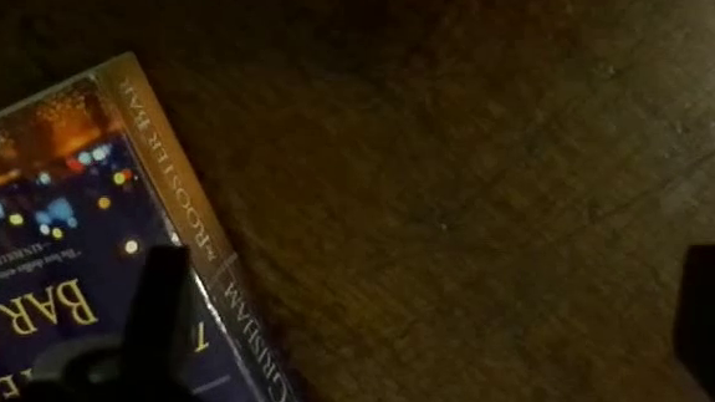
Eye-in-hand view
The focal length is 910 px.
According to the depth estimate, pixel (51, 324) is 11.3 in from the camera.
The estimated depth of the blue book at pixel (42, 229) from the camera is 10.8 in.
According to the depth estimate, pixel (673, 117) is 10.9 in from the camera.
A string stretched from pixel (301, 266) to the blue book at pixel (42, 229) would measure 3.4 in.
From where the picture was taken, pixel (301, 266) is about 12.0 in away.
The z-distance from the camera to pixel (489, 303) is 11.9 in.
